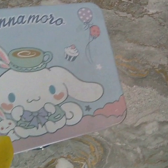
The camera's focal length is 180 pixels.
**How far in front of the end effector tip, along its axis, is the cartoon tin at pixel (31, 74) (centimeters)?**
That'd be 7.8 centimetres.

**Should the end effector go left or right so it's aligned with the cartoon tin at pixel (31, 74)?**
Left for the cartoon tin at pixel (31, 74).

